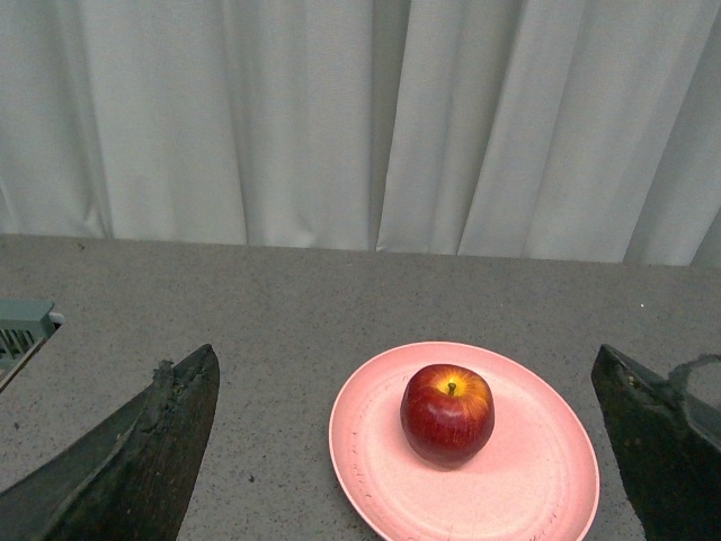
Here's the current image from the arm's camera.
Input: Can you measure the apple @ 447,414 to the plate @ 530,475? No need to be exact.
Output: approximately 11 cm
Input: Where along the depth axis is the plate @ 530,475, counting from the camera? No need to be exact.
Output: approximately 38 cm
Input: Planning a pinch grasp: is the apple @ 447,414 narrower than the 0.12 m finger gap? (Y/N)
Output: Y
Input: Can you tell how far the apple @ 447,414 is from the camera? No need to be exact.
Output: approximately 35 cm
